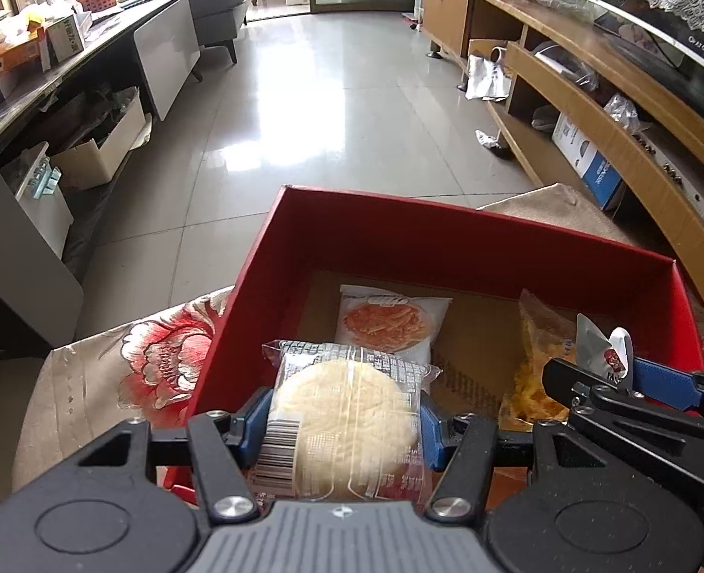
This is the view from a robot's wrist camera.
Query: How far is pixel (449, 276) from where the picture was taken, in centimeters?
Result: 24.1 centimeters.
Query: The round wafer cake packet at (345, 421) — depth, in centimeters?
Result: 11.7 centimeters.
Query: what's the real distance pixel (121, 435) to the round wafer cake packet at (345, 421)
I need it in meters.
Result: 0.071 meters.
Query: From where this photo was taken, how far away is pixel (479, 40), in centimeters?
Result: 79.0 centimeters.
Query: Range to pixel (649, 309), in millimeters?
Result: 204 millimeters.
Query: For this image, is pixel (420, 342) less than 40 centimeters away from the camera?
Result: Yes.
